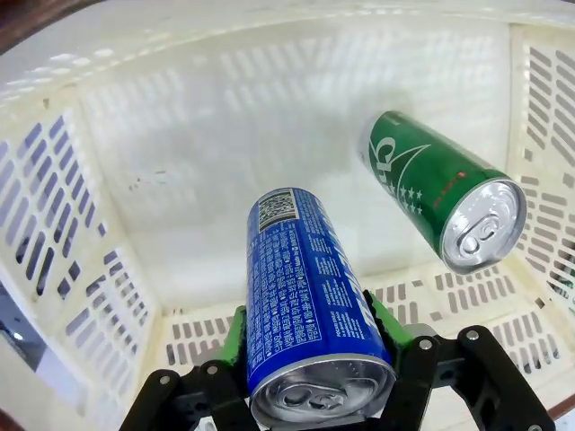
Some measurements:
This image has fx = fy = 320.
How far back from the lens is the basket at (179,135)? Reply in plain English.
The basket at (179,135) is at a depth of 22.2 centimeters.
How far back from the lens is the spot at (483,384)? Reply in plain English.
The spot at (483,384) is at a depth of 8.3 centimeters.
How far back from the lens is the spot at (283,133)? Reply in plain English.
The spot at (283,133) is at a depth of 23.1 centimeters.
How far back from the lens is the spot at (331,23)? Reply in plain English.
The spot at (331,23) is at a depth of 19.0 centimeters.
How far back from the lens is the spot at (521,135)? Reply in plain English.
The spot at (521,135) is at a depth of 23.2 centimeters.
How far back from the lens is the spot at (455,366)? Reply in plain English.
The spot at (455,366) is at a depth of 9.4 centimeters.
